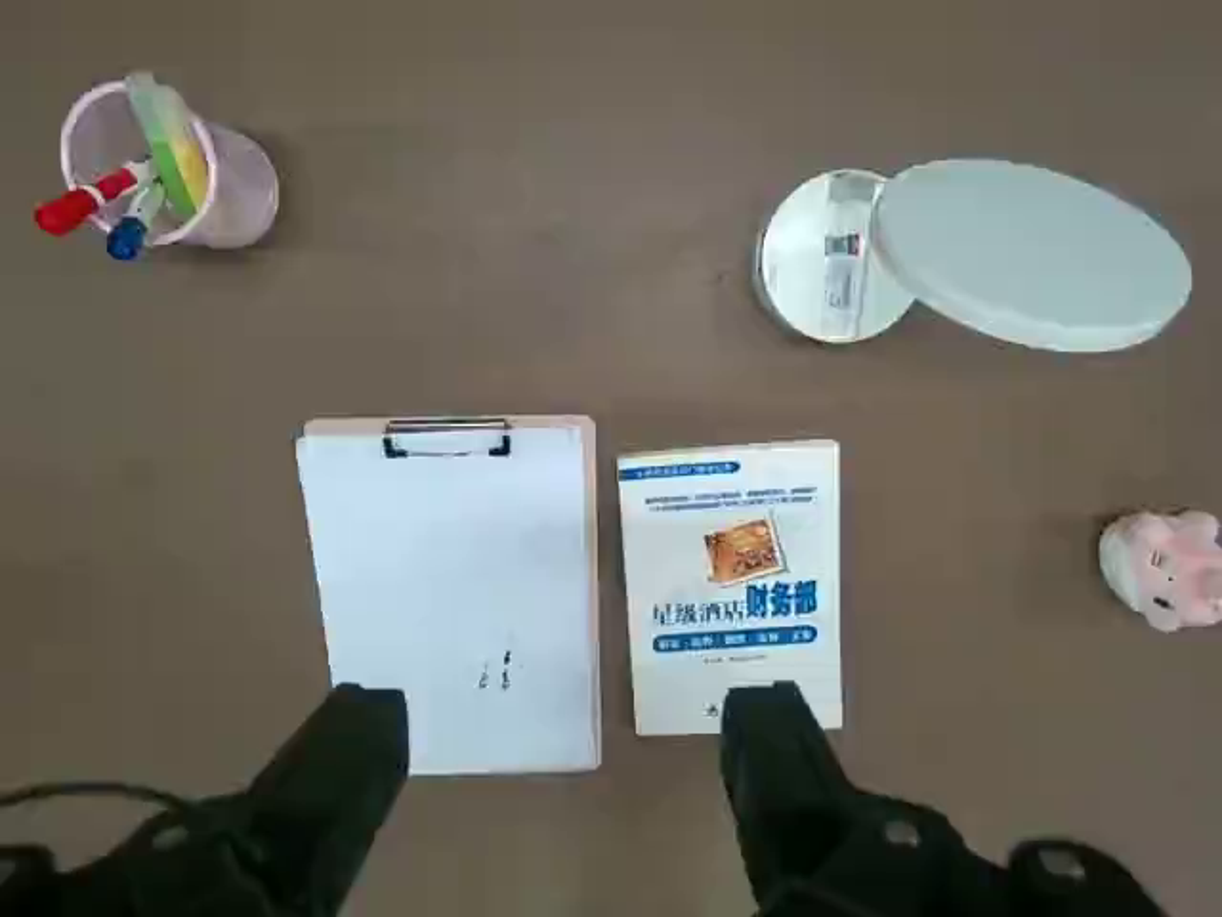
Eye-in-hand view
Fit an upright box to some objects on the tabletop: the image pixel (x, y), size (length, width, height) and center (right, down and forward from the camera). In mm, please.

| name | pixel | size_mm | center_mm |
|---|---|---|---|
| white book | [732, 554] | [241, 169, 18] | [97, 108, 593] |

